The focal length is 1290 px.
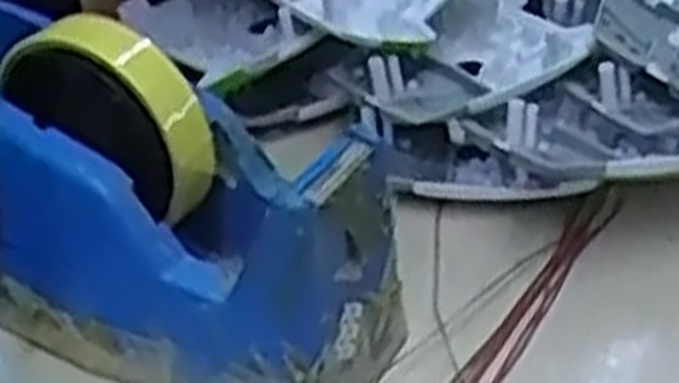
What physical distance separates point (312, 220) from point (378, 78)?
0.480 feet

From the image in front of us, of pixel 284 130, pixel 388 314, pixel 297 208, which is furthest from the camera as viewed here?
pixel 284 130

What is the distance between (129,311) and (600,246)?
0.197 metres

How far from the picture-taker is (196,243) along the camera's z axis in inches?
19.75

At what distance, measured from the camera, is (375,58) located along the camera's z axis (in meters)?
0.537

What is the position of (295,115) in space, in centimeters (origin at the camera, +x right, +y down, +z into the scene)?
(-2.0, -3.5, 58.6)

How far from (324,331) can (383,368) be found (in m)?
0.048

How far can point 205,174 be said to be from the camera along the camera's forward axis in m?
0.438

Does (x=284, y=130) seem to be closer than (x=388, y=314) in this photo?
No

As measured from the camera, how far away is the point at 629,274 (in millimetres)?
532

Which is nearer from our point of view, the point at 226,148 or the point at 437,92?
the point at 226,148

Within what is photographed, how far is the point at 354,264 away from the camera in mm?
435

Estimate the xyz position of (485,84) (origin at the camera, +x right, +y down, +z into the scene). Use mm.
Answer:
(63, -46, 549)

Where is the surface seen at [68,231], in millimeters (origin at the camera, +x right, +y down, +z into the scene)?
(-92, 13, 445)

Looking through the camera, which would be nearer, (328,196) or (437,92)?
(328,196)

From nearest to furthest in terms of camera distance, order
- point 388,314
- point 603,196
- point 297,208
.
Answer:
point 297,208 → point 388,314 → point 603,196

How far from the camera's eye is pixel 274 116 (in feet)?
1.936

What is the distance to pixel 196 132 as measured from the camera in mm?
443

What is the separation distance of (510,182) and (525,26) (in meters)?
0.088

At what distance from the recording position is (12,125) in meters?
0.446

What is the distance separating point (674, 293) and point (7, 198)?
271 mm

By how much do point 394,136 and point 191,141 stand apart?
13.8 centimetres

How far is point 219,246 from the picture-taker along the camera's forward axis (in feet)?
1.630
